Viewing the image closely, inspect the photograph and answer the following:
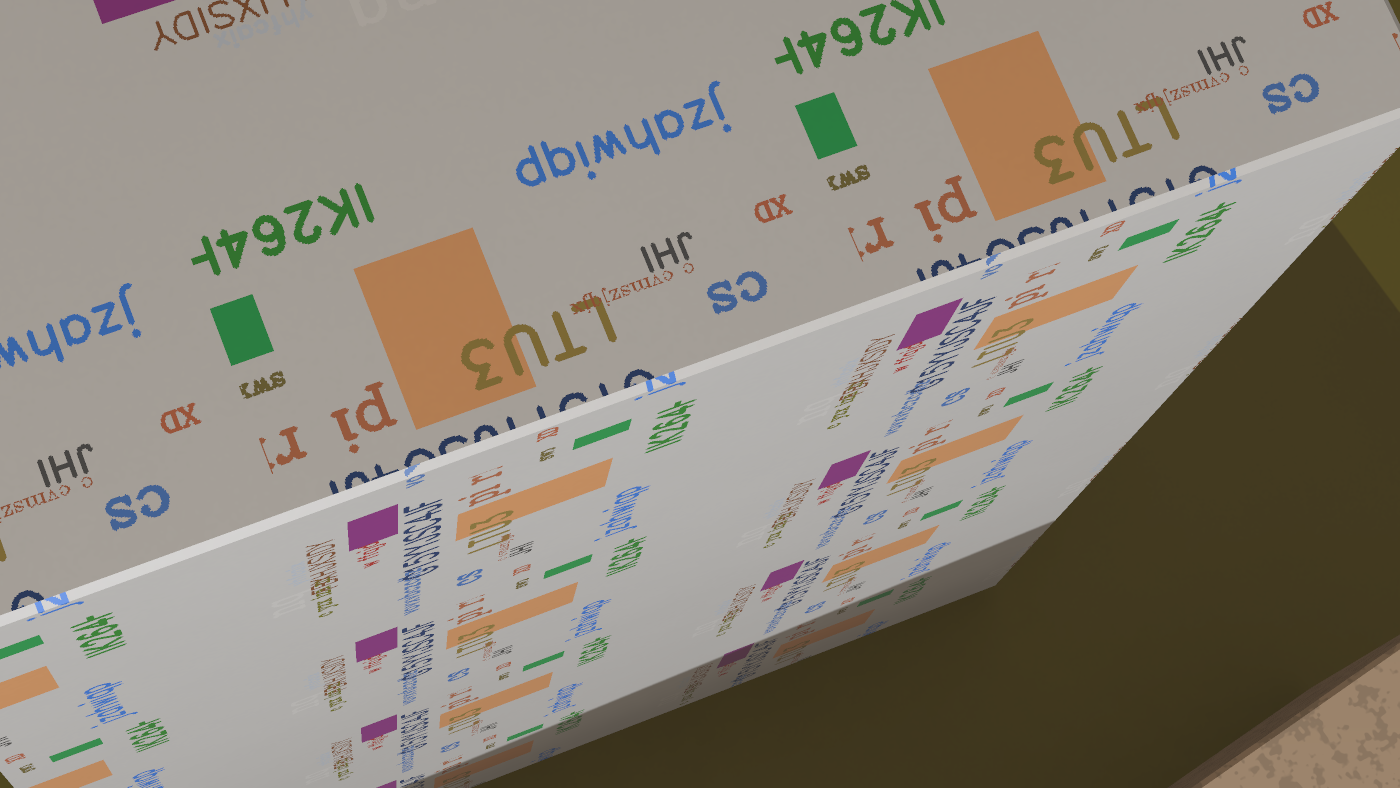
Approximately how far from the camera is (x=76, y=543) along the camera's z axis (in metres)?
0.27

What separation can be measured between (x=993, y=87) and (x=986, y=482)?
122 mm

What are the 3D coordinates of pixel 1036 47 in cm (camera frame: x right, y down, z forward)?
(3.3, -3.4, 28.8)

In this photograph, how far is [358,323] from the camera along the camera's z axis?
0.899 ft

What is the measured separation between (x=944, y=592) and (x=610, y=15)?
222 mm

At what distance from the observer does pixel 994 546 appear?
46.2 cm

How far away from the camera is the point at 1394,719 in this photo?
42.2cm

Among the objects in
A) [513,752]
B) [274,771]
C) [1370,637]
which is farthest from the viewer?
[1370,637]

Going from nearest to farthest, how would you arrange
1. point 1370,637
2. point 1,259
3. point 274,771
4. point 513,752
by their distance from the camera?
point 1,259 → point 274,771 → point 513,752 → point 1370,637

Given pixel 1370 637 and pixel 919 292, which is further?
pixel 1370 637

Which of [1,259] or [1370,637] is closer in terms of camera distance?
[1,259]

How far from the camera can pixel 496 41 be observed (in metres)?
0.28

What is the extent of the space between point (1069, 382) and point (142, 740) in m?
0.12

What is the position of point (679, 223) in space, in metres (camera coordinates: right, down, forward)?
(-0.002, -0.016, 0.280)

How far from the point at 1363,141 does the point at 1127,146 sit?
2.6 cm

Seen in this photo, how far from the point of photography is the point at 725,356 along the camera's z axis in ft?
0.91

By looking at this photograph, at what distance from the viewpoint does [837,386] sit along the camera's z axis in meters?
0.31

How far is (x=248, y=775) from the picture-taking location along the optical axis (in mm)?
391

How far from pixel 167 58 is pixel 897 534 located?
0.535 feet

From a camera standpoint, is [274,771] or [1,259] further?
[274,771]

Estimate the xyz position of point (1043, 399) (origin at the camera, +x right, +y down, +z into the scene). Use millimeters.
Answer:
(41, 1, 359)

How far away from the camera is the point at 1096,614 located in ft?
1.67

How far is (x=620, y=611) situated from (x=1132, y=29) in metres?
0.12
